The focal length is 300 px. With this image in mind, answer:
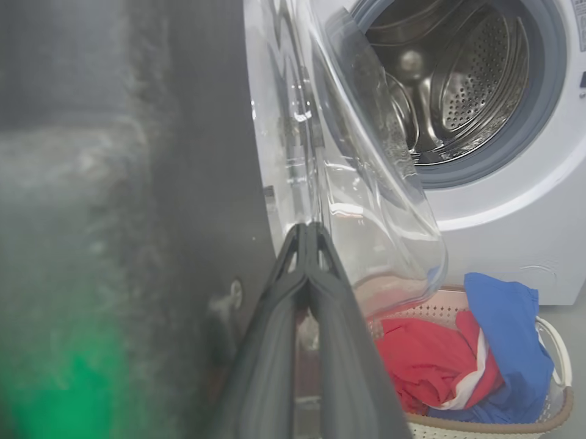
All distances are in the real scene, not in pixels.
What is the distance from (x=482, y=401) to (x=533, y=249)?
0.948 feet

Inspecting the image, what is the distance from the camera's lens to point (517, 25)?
0.38m

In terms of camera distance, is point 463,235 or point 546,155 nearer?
point 546,155

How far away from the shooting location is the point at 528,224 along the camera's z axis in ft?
1.59

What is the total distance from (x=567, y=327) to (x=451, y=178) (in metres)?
0.43

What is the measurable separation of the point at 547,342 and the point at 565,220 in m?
0.22

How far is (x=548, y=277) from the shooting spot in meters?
0.54

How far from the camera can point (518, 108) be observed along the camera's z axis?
1.401ft

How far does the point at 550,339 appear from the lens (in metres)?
0.39

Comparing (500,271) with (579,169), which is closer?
(579,169)

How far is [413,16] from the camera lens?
643 mm

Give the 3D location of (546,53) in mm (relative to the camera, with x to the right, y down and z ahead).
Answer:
(351, -232, 365)

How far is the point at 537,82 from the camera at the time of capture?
0.39 meters

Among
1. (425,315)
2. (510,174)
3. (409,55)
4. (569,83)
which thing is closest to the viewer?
(569,83)

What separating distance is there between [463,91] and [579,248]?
0.47m

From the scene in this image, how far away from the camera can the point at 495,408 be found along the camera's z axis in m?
0.41

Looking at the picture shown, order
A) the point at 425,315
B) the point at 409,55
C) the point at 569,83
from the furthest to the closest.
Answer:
the point at 409,55
the point at 425,315
the point at 569,83

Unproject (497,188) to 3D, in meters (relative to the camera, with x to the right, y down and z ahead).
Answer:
(0.354, -0.054, 0.481)

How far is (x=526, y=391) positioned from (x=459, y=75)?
2.312 ft

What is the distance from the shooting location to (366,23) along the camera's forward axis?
39.7cm

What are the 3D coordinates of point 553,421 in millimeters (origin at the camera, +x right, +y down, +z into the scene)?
(306, 241, 315)

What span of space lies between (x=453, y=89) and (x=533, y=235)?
17.45 inches
